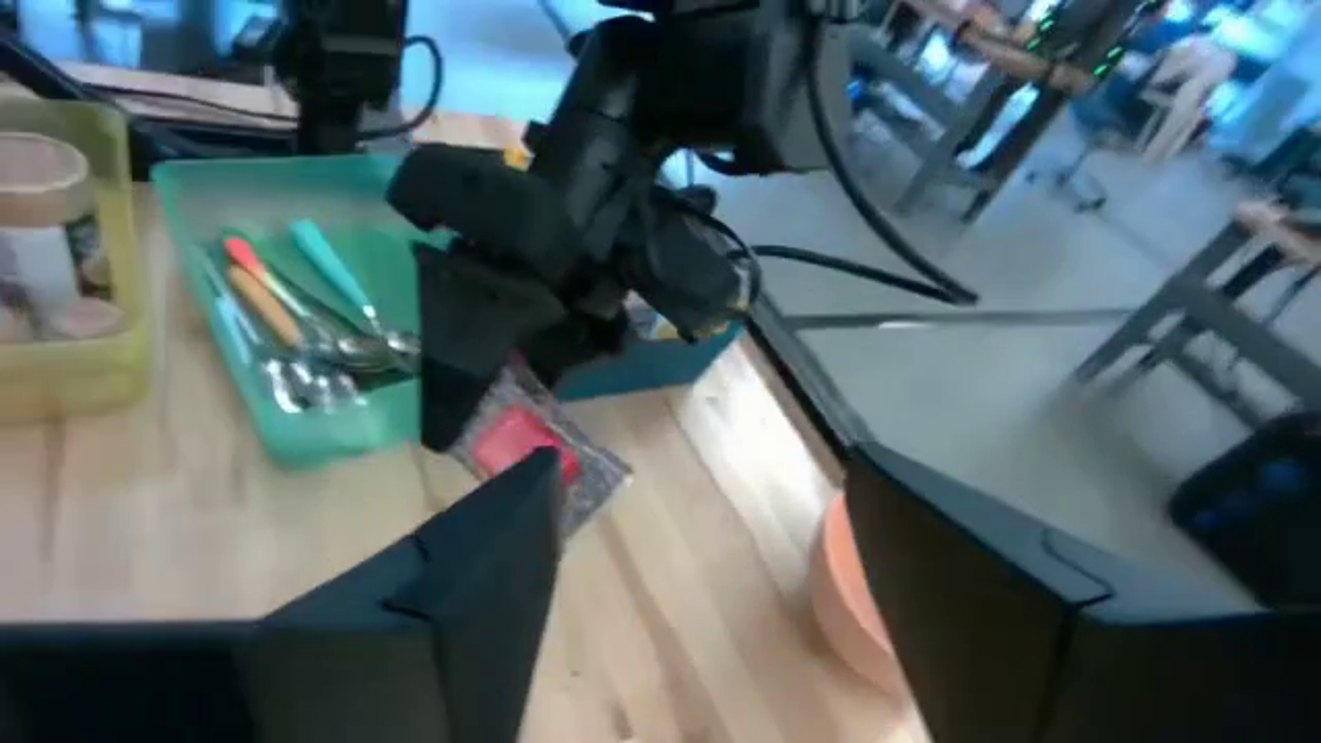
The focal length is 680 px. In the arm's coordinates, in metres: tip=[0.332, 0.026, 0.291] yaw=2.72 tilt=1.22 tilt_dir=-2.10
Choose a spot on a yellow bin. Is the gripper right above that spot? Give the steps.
Yellow bin: at (67, 378)
Spot straight below the gripper: below the picture
Gap right in the picture ≈ -0.274 m
Gap up in the picture ≈ 0.203 m
Picture right, in the arm's axes = (cos(yaw), sin(yaw)) = (cos(2.72), sin(2.72)) = (-0.912, 0.409)
Picture up, in the arm's axes = (-sin(yaw), cos(yaw)) = (-0.409, -0.912)
Move = gap right * picture right + gap up * picture up = -0.274 * (-0.912, 0.409) + 0.203 * (-0.409, -0.912) = (0.167, -0.297) m
New position = tip + move = (0.332, 0.026) + (0.167, -0.297) = (0.499, -0.271) m
Distance to move = sqrt(0.167^2 + (-0.297)^2) = 0.341 m
Lined up (within 0.02 m)? 0.341 >= 0.02, so no
